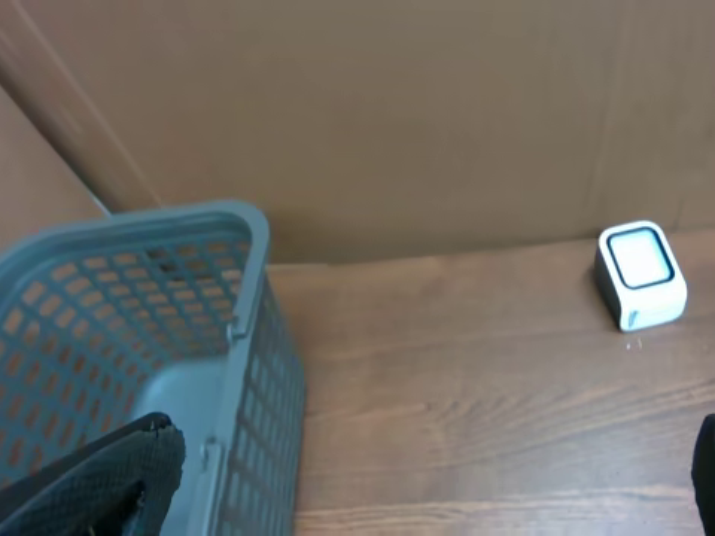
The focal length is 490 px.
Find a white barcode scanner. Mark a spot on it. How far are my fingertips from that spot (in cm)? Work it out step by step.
Where the fingertips would meet: pixel (423, 440), depth ~ 9.5 cm
White barcode scanner: pixel (639, 280), depth ~ 63.0 cm
Forward = object depth - fingertip depth = 63.0 - 9.5 = 53.5 cm
Right of the fingertips ~ 27.6 cm
Down from the fingertips ~ -1.9 cm
Distance = sqrt(forward**2 + right**2 + down**2) = sqrt(53.5**2 + 27.6**2 + (-1.9)**2) = 60.2 cm
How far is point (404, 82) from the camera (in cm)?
58.3
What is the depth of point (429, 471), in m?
0.576
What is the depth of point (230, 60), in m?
0.564
